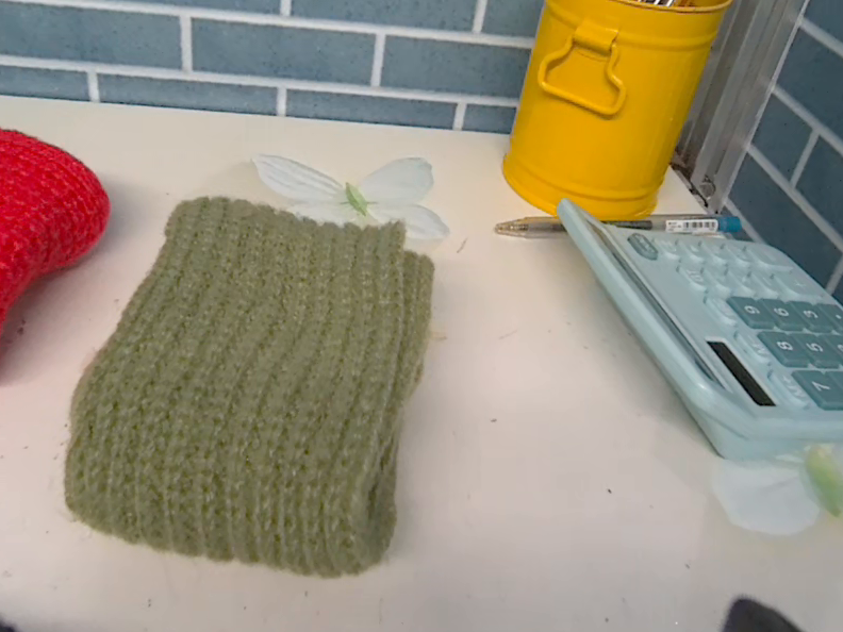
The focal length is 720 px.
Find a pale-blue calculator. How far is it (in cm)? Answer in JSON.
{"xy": [782, 377], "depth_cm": 29.0}
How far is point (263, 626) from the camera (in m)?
0.213
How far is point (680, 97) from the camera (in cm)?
37.9
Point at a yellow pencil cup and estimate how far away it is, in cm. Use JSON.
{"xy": [618, 57], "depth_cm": 36.0}
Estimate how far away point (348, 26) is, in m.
0.471
